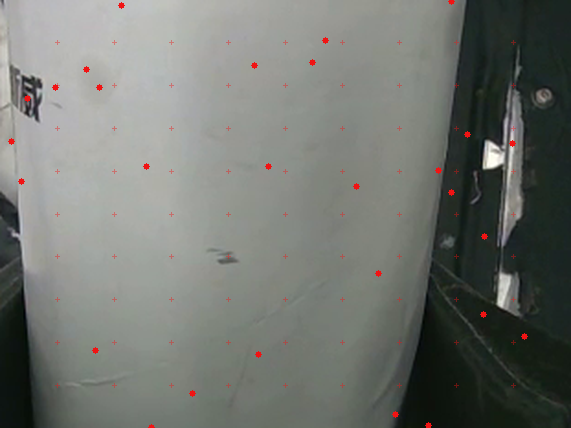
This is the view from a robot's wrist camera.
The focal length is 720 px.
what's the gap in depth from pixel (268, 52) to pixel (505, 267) 27.5 centimeters.
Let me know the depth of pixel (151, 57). 7.5 centimeters.
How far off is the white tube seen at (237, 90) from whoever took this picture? 7.5 centimeters.
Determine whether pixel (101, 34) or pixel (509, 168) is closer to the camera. Pixel (101, 34).
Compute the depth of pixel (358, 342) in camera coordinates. 9.2 centimeters.
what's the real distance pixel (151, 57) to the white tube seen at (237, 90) 1.0 centimeters.
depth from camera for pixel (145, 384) 8.8 centimeters.
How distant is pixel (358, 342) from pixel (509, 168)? 29.4 centimeters.
